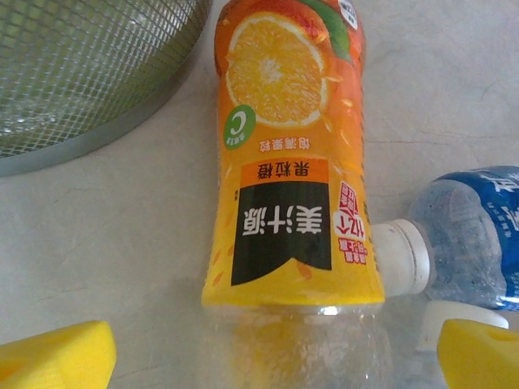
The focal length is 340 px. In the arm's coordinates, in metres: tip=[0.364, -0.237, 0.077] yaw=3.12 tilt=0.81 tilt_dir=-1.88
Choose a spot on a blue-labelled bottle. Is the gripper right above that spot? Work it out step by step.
Blue-labelled bottle: at (475, 239)
Going straight down, the gripper lands at: (275, 339)
Offset right in the image: about 0.078 m
Offset up in the image: about 0.033 m
Image right, in the arm's axes = (cos(yaw), sin(yaw)) = (cos(3.12), sin(3.12)) = (-1.000, 0.022)
Image up, in the arm's axes = (-sin(yaw), cos(yaw)) = (-0.022, -1.000)
Move = offset right * image right + offset up * image up = 0.078 * (-1.000, 0.022) + 0.033 * (-0.022, -1.000) = (-0.079, -0.031) m
New position = tip + move = (0.364, -0.237) + (-0.079, -0.031) = (0.285, -0.268) m
Length of the move = sqrt((-0.079)^2 + (-0.031)^2) = 0.085 m
Lined up (within 0.02 m)? 0.085 >= 0.02, so no
